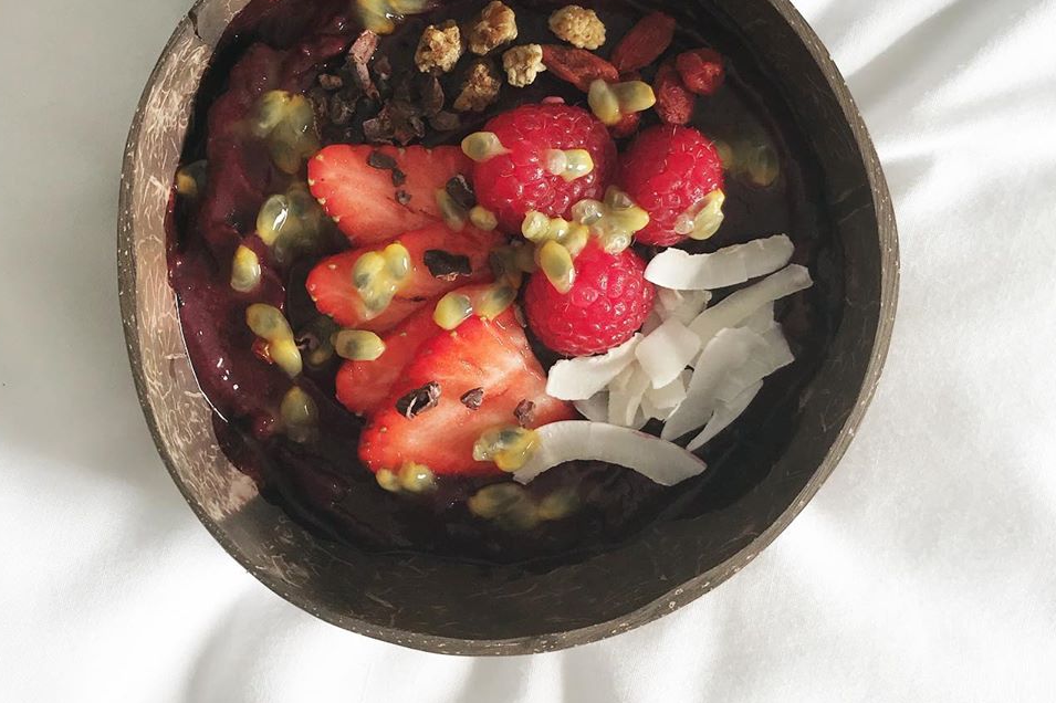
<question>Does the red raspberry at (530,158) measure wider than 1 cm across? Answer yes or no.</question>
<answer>Yes</answer>
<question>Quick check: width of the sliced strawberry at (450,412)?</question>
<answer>2.5 cm</answer>
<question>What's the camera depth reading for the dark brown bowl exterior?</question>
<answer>32.0 cm</answer>
